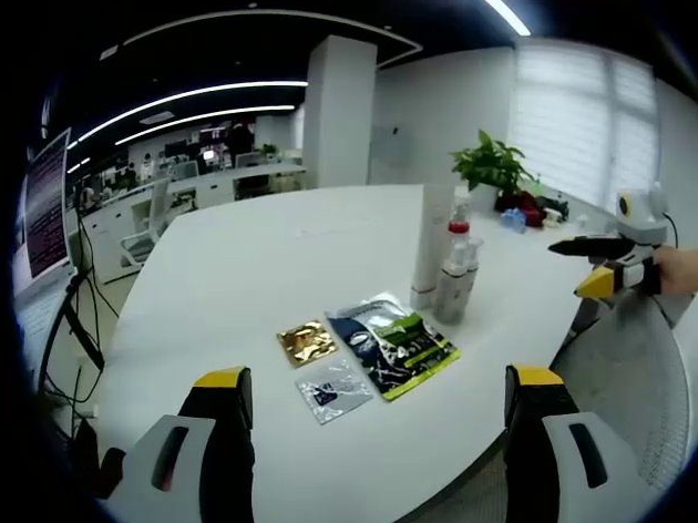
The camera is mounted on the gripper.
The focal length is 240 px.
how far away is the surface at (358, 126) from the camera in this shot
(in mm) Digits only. 2601
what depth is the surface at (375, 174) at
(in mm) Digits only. 3535
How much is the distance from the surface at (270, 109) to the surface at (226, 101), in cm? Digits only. 121.3
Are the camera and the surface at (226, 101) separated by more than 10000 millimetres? no
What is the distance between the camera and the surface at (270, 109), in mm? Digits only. 4786
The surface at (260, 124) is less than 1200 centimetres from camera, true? yes
